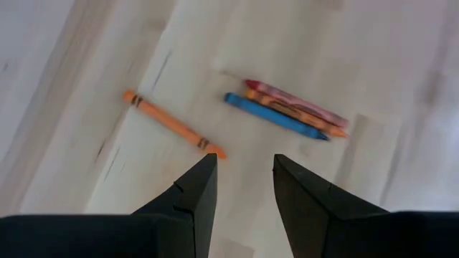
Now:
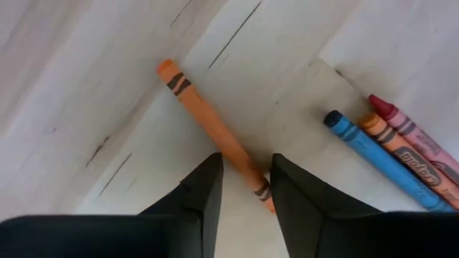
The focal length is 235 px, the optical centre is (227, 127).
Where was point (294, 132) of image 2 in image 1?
[209, 110]
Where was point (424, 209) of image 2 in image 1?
[302, 134]
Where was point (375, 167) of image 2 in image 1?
[262, 117]
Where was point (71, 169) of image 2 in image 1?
[86, 165]
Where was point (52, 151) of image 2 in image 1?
[74, 157]
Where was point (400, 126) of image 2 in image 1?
[265, 90]
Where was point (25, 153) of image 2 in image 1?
[59, 162]
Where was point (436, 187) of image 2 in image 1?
[301, 119]
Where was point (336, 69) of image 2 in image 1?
[223, 71]
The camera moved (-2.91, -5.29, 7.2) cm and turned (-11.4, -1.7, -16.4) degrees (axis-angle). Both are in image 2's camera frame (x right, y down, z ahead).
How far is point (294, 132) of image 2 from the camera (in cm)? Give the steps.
Same point in image 1: (209, 110)
Lens distortion: small
With the camera's turn undone = (209, 110) rotated by (11.4, 1.7, 16.4) degrees = (228, 59)
Shift in y = 59 - 132 = -73 px
Pixels from centre = 59 - 127 = -68 px
Depth = (focal length * move down - pixels from centre * move ahead) / shift = (235 * (-5.29) - (-68) * 7.2) / (-73) = (-1243.15 - (-489.6)) / (-73) = -753.55 / (-73) = 10.3 cm
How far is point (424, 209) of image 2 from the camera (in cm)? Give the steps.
Same point in image 1: (302, 134)
Lens distortion: small
With the camera's turn undone = (302, 134) rotated by (11.4, 1.7, 16.4) degrees = (312, 110)
Shift in x = 312 - 424 = -112 px
Pixels from centre = 312 - 227 = 85 px
Depth = (focal length * move right - pixels from centre * move ahead) / shift = (235 * (-2.91) - 85 * 7.2) / (-112) = (-683.85 - 612) / (-112) = -1295.85 / (-112) = 11.6 cm
